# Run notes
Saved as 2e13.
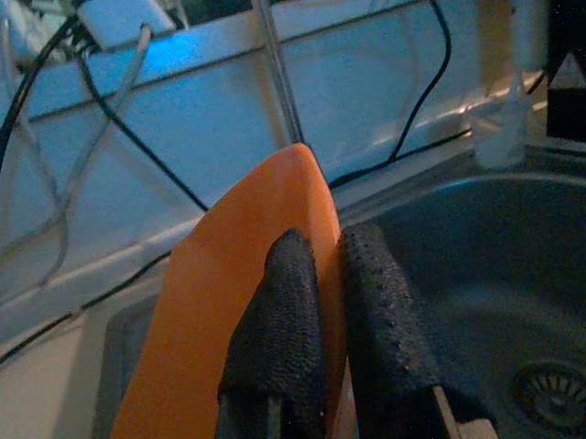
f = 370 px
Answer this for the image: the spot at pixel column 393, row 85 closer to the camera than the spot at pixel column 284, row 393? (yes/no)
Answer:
no
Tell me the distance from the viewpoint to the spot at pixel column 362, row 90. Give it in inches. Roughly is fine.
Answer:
19 in
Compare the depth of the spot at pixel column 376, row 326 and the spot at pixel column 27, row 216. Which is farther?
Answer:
the spot at pixel column 27, row 216
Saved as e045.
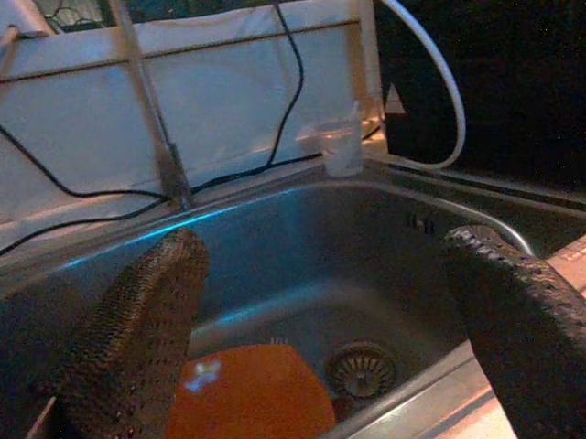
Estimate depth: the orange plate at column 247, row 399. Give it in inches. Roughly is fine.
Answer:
15 in
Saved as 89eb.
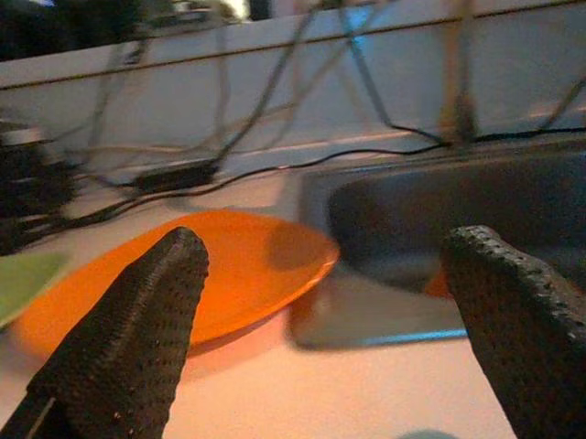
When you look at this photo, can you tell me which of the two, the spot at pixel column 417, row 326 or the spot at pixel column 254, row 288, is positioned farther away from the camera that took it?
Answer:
the spot at pixel column 254, row 288
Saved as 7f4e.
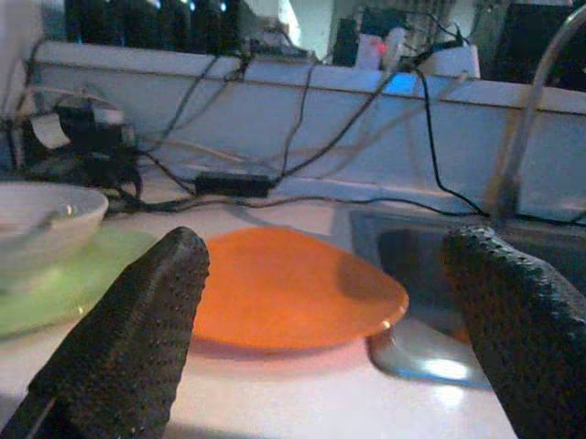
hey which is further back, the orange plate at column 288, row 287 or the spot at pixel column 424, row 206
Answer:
the spot at pixel column 424, row 206
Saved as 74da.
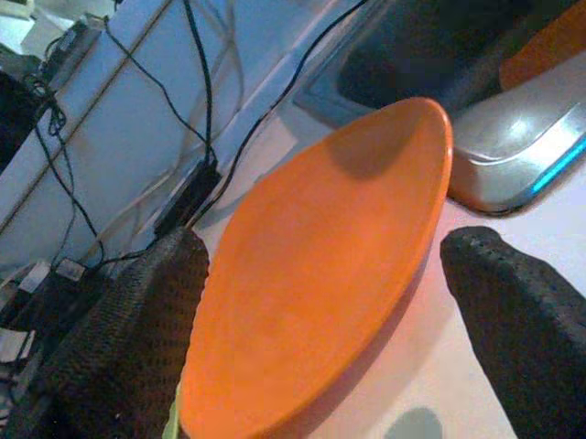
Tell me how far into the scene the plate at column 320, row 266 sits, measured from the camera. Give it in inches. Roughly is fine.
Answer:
9 in
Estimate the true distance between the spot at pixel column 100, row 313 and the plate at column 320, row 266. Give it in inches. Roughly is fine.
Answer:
7 in
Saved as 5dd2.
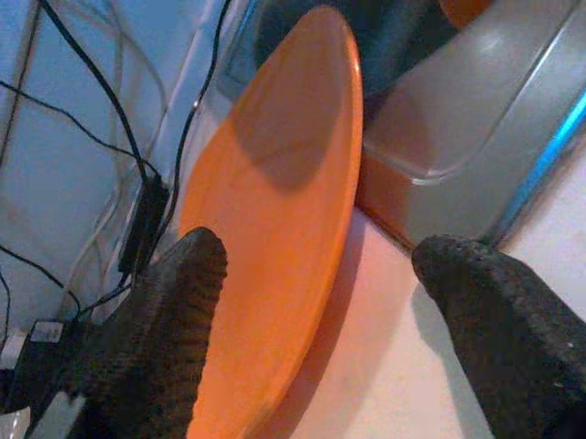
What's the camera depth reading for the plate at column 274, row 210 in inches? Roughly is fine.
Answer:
8 in
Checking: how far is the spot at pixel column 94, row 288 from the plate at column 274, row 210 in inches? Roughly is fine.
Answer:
20 in
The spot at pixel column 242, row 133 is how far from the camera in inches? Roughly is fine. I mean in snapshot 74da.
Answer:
23 in
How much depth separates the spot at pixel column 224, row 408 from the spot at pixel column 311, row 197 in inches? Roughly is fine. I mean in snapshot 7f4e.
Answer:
19 in
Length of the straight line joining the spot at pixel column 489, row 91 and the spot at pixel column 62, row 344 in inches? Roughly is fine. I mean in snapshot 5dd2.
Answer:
24 in
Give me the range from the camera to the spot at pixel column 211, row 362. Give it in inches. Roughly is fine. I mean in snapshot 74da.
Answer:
10 in
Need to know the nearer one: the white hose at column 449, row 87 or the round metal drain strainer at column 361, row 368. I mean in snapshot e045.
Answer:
the white hose
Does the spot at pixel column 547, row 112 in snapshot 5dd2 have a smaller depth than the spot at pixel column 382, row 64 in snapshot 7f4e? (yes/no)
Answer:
yes
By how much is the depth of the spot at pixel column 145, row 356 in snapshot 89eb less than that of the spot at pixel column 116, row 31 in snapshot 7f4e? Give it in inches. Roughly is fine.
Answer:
25 in
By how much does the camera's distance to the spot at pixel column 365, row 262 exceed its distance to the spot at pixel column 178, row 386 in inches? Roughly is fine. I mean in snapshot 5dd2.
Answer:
3 in
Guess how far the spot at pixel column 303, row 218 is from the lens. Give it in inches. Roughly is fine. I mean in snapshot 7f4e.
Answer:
24 in
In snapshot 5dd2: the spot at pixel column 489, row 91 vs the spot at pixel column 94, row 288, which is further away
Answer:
the spot at pixel column 94, row 288
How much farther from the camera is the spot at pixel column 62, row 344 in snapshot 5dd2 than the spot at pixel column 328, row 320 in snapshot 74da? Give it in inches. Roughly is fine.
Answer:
13 in
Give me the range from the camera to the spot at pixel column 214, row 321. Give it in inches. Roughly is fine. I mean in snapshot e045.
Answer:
21 in
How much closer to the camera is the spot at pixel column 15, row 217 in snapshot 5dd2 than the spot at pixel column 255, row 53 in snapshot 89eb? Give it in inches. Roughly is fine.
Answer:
4 in
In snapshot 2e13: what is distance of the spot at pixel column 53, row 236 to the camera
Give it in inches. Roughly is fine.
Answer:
16 in
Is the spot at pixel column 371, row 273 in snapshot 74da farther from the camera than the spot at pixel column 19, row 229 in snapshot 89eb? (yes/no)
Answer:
no
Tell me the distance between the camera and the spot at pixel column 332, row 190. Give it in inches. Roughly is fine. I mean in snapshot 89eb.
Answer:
21 in
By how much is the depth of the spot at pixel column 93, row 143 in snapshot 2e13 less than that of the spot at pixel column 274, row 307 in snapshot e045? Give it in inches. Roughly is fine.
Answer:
7 in
